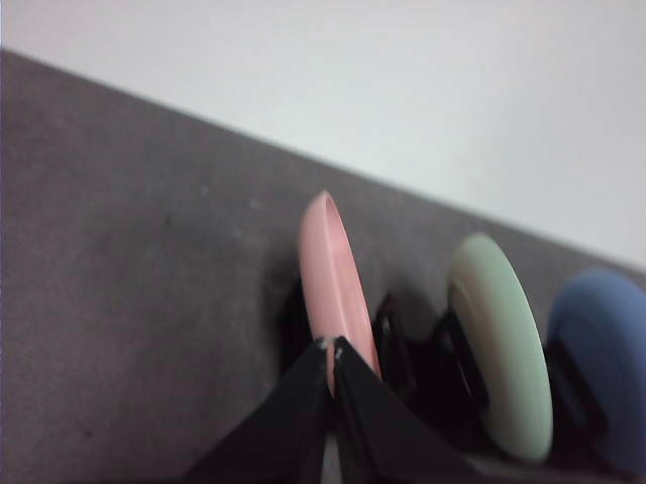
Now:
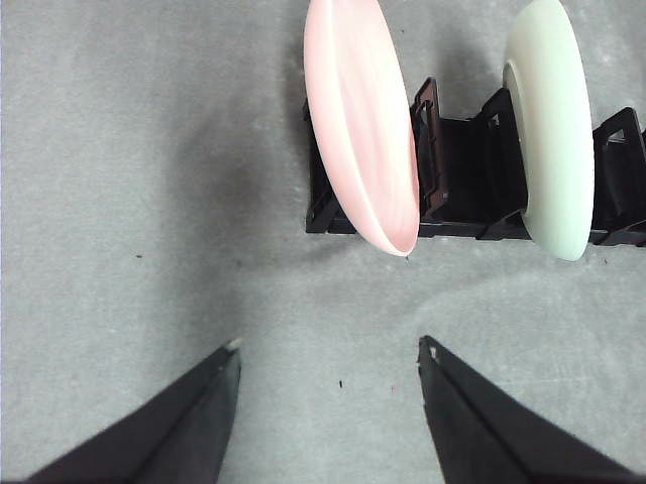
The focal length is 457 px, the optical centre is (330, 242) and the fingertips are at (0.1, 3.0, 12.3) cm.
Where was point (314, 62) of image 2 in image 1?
[312, 248]
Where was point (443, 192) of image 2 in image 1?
[412, 380]
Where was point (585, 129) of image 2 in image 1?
[534, 330]
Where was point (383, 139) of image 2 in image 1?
[353, 333]
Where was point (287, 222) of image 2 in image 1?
[250, 412]
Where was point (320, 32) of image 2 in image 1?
[319, 227]
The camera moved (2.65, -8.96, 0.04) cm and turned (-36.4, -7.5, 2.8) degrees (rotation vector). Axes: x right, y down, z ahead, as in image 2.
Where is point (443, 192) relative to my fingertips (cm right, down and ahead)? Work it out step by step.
Same point in image 1: (412, 380)
Lens distortion: small
Corrected for the turn = (412, 380) rotated by (36.4, 7.5, -2.8) degrees = (479, 72)
Parallax in y = 72 − 192 = -120 px
Pixels from centre = 72 − 242 = -170 px
Depth = (focal length × move down − pixels from centre × move ahead) ÷ parallax = (457 × (-8.96) − (-170) × 0.04) ÷ (-120) = (-4094.72 − (-6.8)) ÷ (-120) = -4087.92 ÷ (-120) = 34.1 cm
Right of the camera = (x − centre x) × depth ÷ focal length = (443 − 330) × 34.1 ÷ 457 = 8.4 cm
Down from the camera = (y − centre y) × depth ÷ focal length = (192 − 242) × 34.1 ÷ 457 = -3.7 cm
From the fingertips = (right, down, depth) − fingertips = (8.4, -3.7, 34.1) − (0.1, 3.0, 12.3) = (8.3, -6.7, 21.8) cm
Between the fingers? no
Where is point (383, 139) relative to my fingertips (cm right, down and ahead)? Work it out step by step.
Same point in image 1: (353, 333)
Lens distortion: small
Corrected for the turn = (353, 333) rotated by (36.4, 7.5, -2.8) degrees = (418, 23)
Parallax in y = 23 − 139 = -116 px
Pixels from centre = 23 − 242 = -219 px
Depth = (focal length × move down − pixels from centre × move ahead) ÷ parallax = (457 × (-8.96) − (-219) × 0.04) ÷ (-116) = (-4094.72 − (-8.76)) ÷ (-116) = -4085.96 ÷ (-116) = 35.2 cm
Right of the camera = (x − centre x) × depth ÷ focal length = (383 − 330) × 35.2 ÷ 457 = 4.1 cm
Down from the camera = (y − centre y) × depth ÷ focal length = (139 − 242) × 35.2 ÷ 457 = -7.9 cm
From the fingertips = (right, down, depth) − fingertips = (4.1, -7.9, 35.2) − (0.1, 3.0, 12.3) = (4.0, -10.9, 22.9) cm
Between the fingers? no
